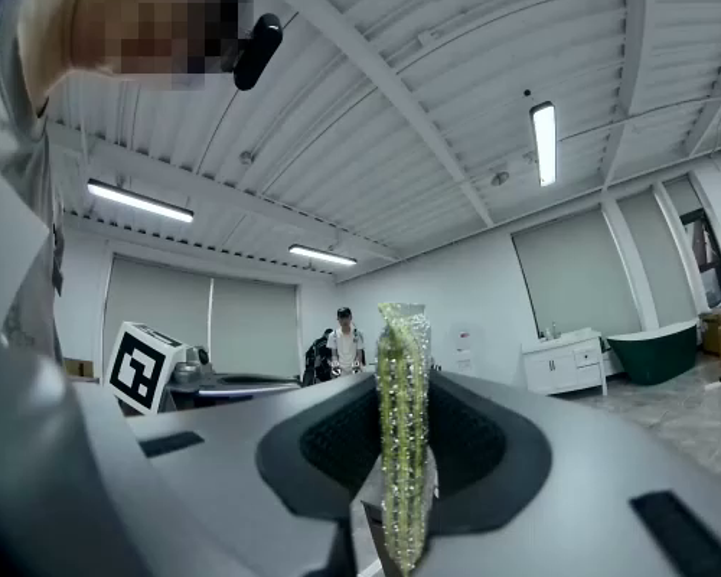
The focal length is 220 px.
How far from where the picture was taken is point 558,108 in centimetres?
107.7

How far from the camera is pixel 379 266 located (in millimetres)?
4618

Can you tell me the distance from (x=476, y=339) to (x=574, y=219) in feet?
8.364

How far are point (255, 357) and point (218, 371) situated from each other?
0.753 m

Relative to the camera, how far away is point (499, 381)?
9.416ft

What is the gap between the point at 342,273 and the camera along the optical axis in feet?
17.895

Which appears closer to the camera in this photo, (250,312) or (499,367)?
(499,367)

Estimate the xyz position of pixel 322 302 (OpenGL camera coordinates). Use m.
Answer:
(-0.916, -0.331, -5.319)

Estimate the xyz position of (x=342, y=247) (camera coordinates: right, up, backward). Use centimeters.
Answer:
(-34.4, 75.4, -403.3)

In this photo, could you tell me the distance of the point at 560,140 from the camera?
1412mm

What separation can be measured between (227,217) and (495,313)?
421.9 cm

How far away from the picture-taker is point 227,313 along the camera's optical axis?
4.028m

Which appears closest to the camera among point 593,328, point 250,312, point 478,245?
point 593,328

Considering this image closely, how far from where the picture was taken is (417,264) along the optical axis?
4141 mm

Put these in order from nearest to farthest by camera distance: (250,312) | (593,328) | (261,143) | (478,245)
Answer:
(261,143) < (593,328) < (478,245) < (250,312)

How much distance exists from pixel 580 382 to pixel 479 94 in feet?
10.929

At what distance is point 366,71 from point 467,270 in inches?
127.98

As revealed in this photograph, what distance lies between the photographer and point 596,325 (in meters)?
2.010

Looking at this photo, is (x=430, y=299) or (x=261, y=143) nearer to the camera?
(x=261, y=143)

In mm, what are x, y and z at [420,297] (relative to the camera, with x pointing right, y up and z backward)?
(1122, -189, -4023)

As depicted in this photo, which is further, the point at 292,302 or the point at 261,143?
the point at 292,302

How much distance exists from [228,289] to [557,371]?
5.487 m

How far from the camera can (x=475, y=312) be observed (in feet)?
10.768
